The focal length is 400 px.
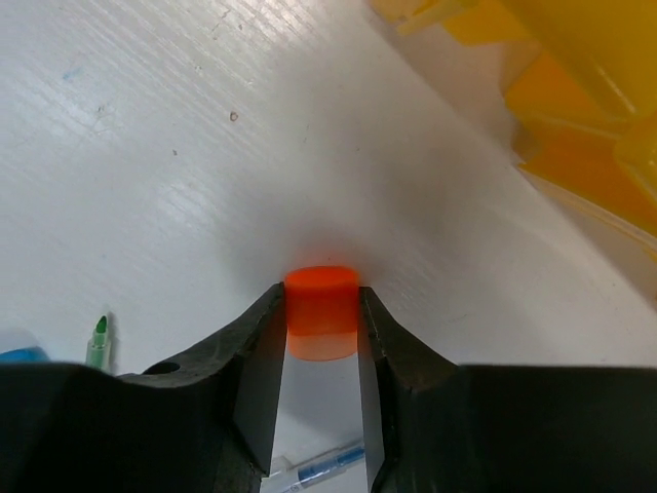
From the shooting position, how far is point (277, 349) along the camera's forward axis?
0.112 meters

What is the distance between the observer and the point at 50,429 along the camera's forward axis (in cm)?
3.1

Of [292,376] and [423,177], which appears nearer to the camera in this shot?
[423,177]

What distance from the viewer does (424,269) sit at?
0.148m

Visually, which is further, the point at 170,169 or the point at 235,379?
the point at 170,169

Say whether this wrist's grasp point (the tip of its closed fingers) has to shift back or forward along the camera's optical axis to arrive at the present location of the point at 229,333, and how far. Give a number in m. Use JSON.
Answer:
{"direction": "back", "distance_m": 0.052}

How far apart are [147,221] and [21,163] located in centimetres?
4.2

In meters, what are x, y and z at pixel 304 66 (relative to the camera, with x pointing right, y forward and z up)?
(-0.010, 0.119, 0.053)

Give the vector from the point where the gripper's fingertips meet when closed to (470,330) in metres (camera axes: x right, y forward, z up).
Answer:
(0.059, 0.010, -0.015)

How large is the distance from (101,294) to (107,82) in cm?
7.5

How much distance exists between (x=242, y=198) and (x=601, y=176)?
0.102m

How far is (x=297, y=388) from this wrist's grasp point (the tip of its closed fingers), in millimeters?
48

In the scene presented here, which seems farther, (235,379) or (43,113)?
(43,113)

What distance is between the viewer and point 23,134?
4.91 inches

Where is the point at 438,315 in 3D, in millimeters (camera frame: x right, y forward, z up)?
(39, 156, -28)

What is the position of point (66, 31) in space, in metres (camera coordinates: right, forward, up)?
(-0.077, 0.114, 0.061)

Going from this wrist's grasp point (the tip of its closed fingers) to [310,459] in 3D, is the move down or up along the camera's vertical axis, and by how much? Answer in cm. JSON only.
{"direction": "down", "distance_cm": 8.2}

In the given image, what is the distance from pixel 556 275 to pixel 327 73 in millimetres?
110

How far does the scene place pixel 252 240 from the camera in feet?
0.464

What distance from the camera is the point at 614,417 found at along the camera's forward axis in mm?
31

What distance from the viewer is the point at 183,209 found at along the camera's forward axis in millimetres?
136

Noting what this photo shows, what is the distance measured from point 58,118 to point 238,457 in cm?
11.4

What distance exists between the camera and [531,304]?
15.5cm

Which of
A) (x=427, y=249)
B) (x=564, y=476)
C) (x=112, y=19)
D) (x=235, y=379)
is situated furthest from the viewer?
(x=427, y=249)

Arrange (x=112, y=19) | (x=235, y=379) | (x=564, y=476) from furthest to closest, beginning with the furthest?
(x=112, y=19) > (x=235, y=379) > (x=564, y=476)

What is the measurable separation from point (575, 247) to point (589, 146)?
6.9 centimetres

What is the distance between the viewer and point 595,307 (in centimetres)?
15.7
